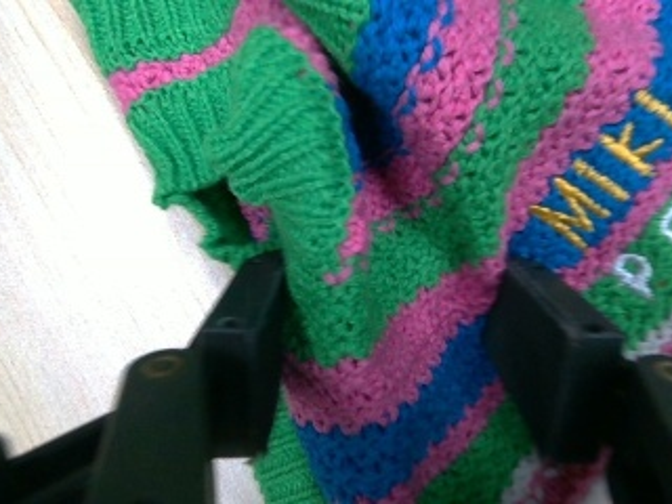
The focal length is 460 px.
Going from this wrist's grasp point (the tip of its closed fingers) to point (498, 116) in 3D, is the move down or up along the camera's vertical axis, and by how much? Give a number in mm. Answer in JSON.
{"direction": "up", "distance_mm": 27}

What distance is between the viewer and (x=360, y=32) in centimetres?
6.7

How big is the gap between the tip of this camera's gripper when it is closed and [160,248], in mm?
55

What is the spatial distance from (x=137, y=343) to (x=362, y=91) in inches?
3.27

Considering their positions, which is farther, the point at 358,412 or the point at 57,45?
the point at 57,45

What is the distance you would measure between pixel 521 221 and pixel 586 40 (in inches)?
1.20

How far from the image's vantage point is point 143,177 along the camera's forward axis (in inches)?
4.55

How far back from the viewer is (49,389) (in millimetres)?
114

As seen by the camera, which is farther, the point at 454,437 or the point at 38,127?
the point at 38,127

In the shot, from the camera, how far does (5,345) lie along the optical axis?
114 millimetres

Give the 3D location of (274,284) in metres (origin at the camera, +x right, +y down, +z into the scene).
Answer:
(-0.010, 0.006, 0.078)

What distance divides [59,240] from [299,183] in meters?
0.082

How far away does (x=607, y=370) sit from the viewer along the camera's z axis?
0.064 m

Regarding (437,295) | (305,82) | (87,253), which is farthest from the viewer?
(87,253)

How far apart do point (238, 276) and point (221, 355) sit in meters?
0.020

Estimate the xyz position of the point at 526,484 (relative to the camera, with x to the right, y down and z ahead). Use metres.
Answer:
(0.036, 0.044, 0.085)

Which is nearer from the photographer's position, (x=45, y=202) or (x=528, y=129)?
(x=528, y=129)

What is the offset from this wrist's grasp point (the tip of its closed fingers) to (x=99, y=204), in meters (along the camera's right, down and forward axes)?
(-0.070, -0.018, 0.003)

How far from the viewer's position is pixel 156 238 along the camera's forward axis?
0.377 feet

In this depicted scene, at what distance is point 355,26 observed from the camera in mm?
67

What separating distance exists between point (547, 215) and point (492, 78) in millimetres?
26

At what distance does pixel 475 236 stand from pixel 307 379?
0.121 ft

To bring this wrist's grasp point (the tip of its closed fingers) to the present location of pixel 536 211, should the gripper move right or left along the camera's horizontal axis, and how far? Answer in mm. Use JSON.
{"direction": "right", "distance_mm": 24}

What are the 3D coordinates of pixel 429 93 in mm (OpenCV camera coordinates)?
(14, -23, 67)

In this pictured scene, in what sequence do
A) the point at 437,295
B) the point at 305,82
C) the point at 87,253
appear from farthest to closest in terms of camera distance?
the point at 87,253 > the point at 437,295 > the point at 305,82

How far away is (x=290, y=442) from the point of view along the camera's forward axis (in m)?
0.105

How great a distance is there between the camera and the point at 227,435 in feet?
0.223
